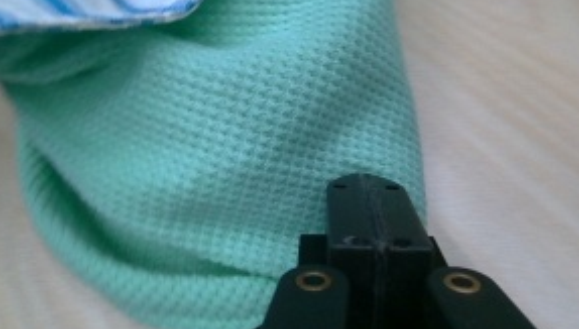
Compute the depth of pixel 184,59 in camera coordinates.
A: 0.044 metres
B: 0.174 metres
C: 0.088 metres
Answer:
C
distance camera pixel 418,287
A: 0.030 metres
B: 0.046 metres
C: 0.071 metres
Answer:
C
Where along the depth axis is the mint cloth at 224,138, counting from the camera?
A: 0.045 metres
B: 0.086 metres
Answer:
B
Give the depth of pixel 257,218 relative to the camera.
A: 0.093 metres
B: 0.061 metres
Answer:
A
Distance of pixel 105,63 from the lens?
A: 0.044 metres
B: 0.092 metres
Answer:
B
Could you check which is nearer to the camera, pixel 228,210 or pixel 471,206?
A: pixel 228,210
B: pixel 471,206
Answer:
A
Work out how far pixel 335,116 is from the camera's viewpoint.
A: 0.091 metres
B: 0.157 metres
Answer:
A
